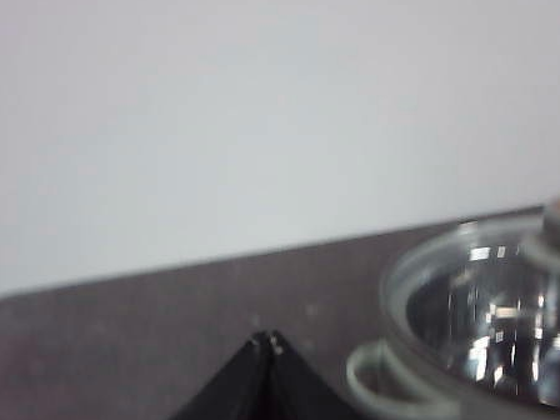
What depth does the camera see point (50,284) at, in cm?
82.8

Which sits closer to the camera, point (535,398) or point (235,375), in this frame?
point (235,375)

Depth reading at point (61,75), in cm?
74.5

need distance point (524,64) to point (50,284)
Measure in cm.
75.6

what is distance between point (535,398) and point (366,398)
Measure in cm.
8.2

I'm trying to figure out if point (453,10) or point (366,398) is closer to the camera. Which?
point (366,398)

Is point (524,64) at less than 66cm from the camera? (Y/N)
N

